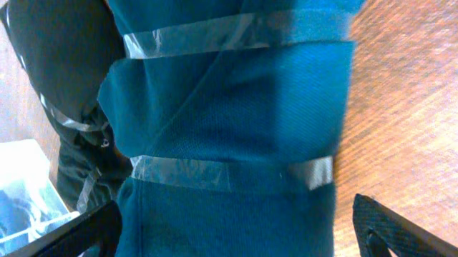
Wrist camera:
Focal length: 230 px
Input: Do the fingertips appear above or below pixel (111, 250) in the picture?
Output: above
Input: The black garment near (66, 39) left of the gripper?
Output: yes
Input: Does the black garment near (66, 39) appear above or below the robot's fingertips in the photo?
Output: above
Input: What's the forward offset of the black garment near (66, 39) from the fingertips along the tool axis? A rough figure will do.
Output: 0.13 meters
